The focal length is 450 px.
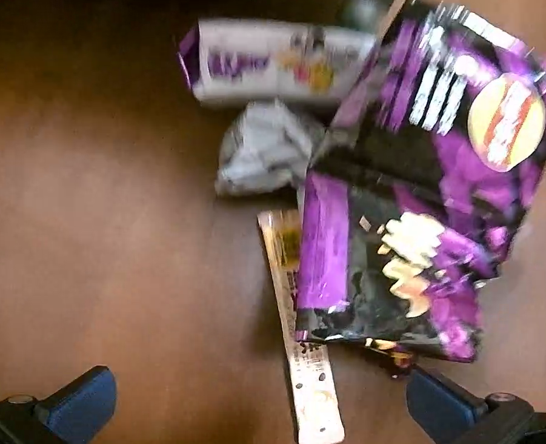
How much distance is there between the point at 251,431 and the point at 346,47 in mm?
213

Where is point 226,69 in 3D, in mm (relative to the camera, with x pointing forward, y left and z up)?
(230, 24, 80)

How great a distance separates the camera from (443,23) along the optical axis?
0.210 meters

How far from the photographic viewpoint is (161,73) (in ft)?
0.911

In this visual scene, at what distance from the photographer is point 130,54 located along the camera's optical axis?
280 mm

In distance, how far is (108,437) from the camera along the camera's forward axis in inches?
8.84

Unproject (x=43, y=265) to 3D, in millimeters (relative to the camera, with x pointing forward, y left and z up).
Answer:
(245, 135, -24)

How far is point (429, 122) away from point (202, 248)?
141 mm

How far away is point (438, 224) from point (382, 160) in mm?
42

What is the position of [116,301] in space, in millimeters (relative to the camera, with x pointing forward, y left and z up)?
(245, 88, -44)

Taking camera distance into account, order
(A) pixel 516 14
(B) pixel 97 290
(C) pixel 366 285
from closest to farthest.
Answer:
(C) pixel 366 285 < (B) pixel 97 290 < (A) pixel 516 14

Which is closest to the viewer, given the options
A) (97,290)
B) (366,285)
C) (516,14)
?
(366,285)

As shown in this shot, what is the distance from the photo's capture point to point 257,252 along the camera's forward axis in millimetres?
256

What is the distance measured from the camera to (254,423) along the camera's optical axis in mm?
234

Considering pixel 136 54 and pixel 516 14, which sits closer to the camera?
pixel 136 54

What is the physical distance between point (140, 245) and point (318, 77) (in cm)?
13.5

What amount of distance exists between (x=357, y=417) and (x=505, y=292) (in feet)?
0.417

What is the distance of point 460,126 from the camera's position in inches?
8.64

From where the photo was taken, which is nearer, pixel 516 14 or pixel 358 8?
pixel 358 8

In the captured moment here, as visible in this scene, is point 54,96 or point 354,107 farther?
point 54,96

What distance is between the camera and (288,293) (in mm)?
244

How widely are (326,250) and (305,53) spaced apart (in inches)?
4.08

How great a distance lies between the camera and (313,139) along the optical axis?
22.3 cm
